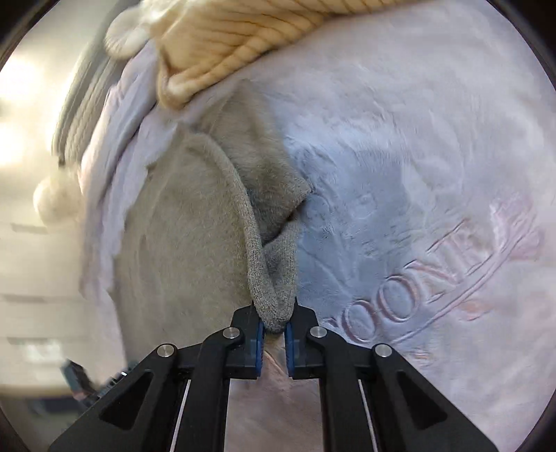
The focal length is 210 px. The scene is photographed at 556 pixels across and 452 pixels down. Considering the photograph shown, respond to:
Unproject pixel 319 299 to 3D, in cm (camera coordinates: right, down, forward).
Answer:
(3.1, 4.1, 14.0)

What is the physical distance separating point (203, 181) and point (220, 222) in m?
0.051

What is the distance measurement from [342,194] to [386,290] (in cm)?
6.9

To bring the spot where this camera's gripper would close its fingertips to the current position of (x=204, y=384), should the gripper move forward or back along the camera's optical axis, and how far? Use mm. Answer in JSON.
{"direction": "back", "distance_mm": 77}

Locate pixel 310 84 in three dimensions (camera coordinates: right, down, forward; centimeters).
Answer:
(3.3, -14.0, 15.9)

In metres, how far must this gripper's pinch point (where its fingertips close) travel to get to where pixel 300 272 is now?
0.030

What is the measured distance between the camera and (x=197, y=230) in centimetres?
18.4

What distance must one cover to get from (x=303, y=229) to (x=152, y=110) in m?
0.460

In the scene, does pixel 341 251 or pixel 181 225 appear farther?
pixel 181 225

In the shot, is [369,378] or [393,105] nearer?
[369,378]

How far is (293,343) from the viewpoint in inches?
3.02

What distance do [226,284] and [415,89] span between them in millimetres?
212

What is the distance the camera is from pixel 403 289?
0.365 feet

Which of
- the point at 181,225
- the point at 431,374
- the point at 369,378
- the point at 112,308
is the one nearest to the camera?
the point at 369,378

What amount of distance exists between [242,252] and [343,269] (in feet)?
0.222

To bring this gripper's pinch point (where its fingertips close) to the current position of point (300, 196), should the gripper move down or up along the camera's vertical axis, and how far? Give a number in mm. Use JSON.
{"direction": "up", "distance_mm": 64}

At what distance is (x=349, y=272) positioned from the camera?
13.1 centimetres

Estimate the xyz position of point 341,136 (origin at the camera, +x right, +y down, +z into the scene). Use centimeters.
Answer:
(5.0, -7.5, 14.1)

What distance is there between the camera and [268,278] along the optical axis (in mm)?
110

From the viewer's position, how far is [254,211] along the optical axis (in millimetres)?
151

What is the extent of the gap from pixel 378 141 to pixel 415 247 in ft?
0.247

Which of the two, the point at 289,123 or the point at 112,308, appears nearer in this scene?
the point at 289,123

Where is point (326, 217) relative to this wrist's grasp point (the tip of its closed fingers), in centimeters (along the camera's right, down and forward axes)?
(3.5, -5.1, 1.5)

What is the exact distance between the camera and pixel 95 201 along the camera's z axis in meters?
0.579

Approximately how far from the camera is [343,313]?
0.129 meters

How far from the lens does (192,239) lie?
19.0cm

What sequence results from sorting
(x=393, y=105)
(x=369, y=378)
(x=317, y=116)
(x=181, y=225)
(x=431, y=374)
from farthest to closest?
(x=181, y=225)
(x=317, y=116)
(x=393, y=105)
(x=431, y=374)
(x=369, y=378)
